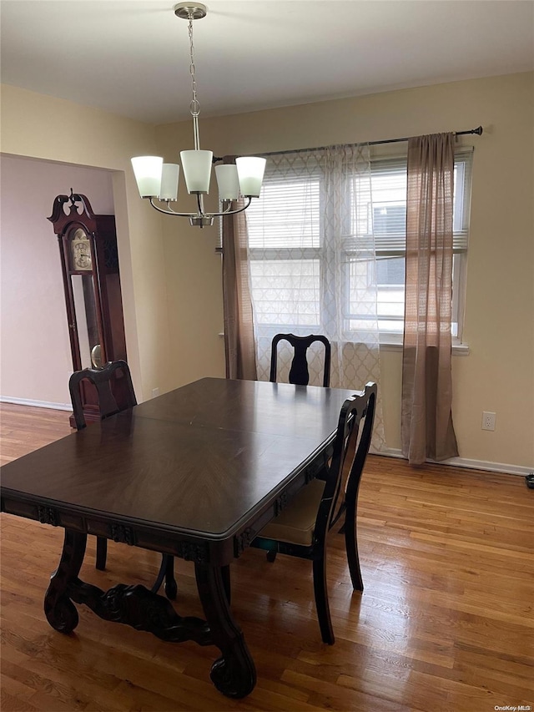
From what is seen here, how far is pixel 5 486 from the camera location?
1.77 meters

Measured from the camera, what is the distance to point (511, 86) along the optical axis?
3049 mm

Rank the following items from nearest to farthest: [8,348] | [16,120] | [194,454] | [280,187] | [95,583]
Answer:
[194,454] < [95,583] < [16,120] < [280,187] < [8,348]

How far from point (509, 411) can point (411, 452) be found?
0.70 meters

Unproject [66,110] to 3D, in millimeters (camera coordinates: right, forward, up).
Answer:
(-1327, 3350, 1623)

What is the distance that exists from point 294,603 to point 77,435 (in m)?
1.22

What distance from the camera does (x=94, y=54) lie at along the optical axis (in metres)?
2.60

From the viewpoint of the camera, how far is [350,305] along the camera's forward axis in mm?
3656

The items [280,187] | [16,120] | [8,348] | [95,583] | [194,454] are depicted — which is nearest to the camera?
[194,454]

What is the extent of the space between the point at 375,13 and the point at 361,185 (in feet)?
4.27

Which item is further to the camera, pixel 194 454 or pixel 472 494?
pixel 472 494

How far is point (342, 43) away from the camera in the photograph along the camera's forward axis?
2564 millimetres

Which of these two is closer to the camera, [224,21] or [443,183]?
[224,21]

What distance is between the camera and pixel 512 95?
3055mm

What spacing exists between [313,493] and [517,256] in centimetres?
209

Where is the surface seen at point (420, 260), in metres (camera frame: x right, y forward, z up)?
(1.01, 3.34, 0.63)

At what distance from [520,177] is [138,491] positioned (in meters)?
2.90

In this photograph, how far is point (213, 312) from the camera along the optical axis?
4.20 m

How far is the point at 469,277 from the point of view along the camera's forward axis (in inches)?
131

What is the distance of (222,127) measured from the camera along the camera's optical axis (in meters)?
3.88

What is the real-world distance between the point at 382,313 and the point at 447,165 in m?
1.05

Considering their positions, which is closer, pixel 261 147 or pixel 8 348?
pixel 261 147

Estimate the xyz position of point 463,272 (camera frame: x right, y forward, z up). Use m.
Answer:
(1.31, 3.37, 0.55)
